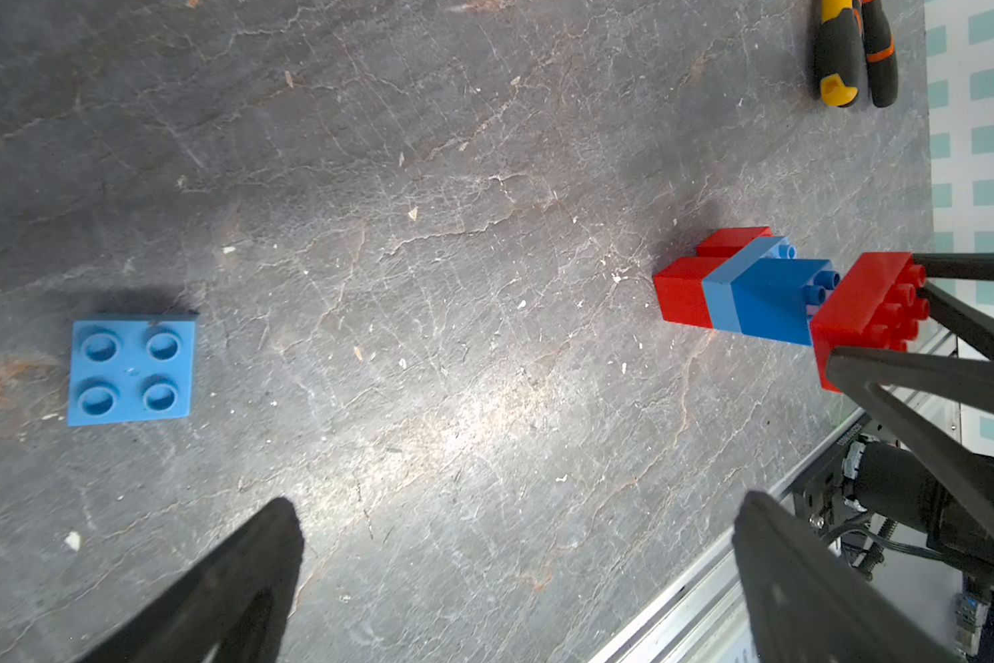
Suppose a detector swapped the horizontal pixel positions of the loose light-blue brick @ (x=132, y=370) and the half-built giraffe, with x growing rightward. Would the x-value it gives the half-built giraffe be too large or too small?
too small
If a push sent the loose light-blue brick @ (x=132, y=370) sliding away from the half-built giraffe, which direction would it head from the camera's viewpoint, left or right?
left
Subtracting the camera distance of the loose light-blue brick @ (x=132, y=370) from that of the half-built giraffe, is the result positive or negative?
positive
